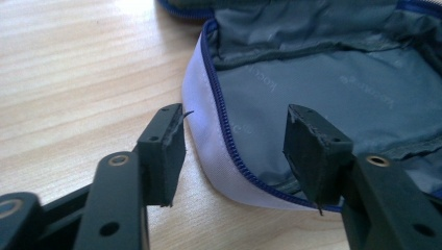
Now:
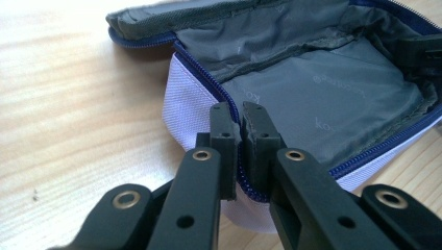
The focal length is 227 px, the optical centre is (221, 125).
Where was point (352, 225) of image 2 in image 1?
on the gripper
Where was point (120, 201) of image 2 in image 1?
on the gripper
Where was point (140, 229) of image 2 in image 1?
on the gripper
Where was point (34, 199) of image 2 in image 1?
out of view
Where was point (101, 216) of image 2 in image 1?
on the gripper
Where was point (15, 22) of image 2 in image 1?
out of view
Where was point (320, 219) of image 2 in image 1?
on the gripper
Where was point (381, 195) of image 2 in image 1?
on the gripper
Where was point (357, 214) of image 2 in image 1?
on the gripper
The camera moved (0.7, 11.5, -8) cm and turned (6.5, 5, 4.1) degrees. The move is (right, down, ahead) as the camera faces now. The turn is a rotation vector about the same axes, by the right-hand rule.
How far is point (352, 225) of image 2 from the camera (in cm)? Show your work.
Same point in image 1: it moves with the camera, so can't triangulate
Estimated depth ≈ 5.1 cm
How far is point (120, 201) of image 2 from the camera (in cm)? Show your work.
Same point in image 1: it moves with the camera, so can't triangulate
Estimated depth ≈ 6.1 cm
